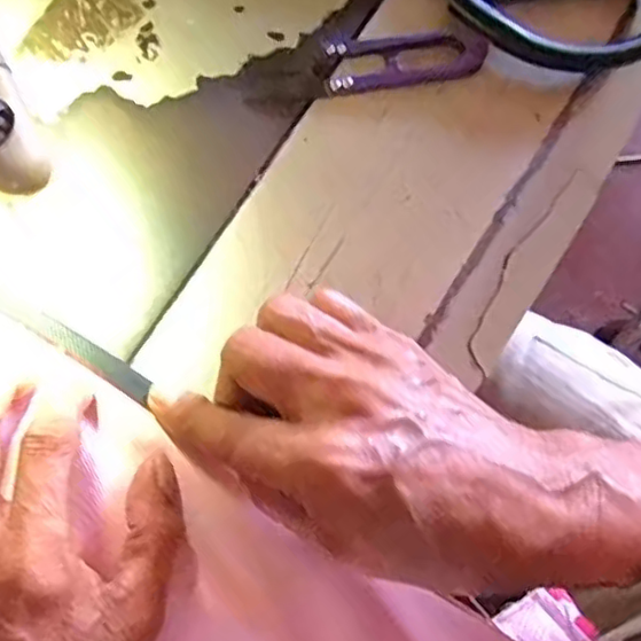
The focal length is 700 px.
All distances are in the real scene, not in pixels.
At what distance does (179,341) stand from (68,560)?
9.9 centimetres

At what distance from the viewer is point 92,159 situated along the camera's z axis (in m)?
0.29

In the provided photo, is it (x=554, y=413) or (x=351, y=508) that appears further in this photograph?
(x=554, y=413)

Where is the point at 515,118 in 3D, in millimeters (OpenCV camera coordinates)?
(83, -86, 310)

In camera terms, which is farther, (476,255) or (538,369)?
(538,369)

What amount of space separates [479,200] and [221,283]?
11.3 centimetres

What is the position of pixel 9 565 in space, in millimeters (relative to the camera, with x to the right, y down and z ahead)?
(-93, 73, 198)

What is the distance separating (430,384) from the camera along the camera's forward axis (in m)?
0.23

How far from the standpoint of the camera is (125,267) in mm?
283

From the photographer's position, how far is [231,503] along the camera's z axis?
10.16 inches

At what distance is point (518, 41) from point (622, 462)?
17.9cm

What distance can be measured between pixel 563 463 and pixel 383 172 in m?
0.14

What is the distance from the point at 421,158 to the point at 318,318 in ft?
0.33

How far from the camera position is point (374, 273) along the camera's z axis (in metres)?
0.29

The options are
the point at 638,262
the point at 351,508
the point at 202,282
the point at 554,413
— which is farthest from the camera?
the point at 638,262

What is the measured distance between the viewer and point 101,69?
0.995ft

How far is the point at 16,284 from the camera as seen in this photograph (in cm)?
27.4

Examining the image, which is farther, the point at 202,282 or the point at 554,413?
the point at 554,413

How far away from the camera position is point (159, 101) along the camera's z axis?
302 millimetres

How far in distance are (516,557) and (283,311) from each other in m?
0.11

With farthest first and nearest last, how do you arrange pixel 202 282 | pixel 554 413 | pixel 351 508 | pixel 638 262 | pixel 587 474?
pixel 638 262 → pixel 554 413 → pixel 202 282 → pixel 587 474 → pixel 351 508

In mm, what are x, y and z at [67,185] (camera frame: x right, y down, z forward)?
(-107, -57, 290)

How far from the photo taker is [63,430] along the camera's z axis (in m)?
0.22
